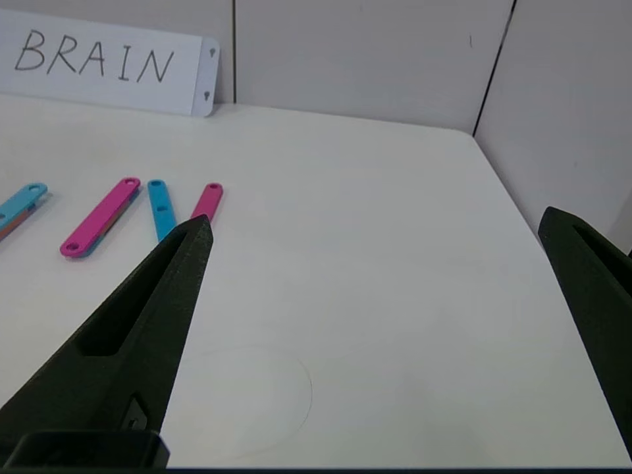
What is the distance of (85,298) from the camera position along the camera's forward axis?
329 mm

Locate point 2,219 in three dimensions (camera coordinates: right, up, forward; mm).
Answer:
(-268, 15, 383)

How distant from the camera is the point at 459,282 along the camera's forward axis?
1.235ft

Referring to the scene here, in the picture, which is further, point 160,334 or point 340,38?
point 340,38

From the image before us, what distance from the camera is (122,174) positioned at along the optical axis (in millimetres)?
484

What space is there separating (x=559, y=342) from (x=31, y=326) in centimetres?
38.9

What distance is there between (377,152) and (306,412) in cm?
40.9

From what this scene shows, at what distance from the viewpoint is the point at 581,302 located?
10.0 cm

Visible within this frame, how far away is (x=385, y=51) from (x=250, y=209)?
1.152ft

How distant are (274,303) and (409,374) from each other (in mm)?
115

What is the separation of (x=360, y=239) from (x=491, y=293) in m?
0.131

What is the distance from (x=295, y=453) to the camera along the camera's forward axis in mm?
243

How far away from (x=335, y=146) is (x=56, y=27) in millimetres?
432

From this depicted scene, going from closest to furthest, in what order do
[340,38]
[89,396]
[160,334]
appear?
[89,396]
[160,334]
[340,38]

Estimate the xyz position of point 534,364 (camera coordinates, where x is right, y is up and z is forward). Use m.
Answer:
(0.162, -0.094, 0.305)

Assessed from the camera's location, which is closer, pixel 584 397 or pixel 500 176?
pixel 584 397

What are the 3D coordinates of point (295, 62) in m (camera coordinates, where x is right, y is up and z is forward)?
(-0.029, 0.262, 0.648)

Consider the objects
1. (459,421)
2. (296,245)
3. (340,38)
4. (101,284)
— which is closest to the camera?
(459,421)

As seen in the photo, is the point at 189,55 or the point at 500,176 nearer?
the point at 500,176

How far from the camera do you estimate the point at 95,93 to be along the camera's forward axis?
633mm

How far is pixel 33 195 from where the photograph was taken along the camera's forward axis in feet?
1.357

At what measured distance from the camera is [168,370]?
0.097 meters

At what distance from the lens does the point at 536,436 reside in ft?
0.844
